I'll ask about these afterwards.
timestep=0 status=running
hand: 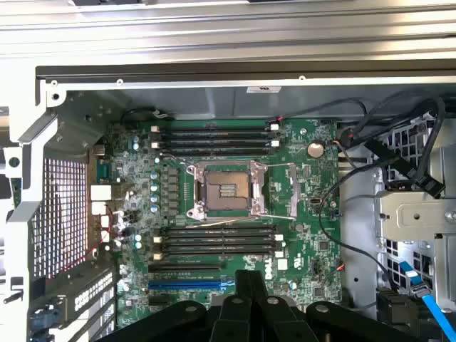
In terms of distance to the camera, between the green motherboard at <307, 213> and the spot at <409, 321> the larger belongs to the green motherboard at <307, 213>.
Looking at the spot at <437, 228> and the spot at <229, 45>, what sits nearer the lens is the spot at <437, 228>.
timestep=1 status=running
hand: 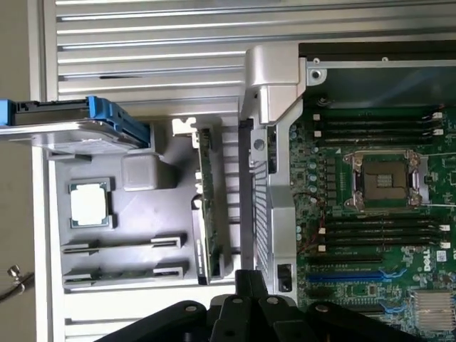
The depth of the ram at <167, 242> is 13.2 inches.
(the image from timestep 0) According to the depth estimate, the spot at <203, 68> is 8.3 inches from the camera.
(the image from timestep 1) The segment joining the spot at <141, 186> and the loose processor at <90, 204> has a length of 6.4 inches.
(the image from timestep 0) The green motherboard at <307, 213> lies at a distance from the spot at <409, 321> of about 5.9 inches.
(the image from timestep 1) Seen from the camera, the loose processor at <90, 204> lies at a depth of 13.5 inches.
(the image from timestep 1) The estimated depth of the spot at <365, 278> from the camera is 13.5 inches.
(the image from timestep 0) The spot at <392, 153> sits 12.9 inches from the camera.
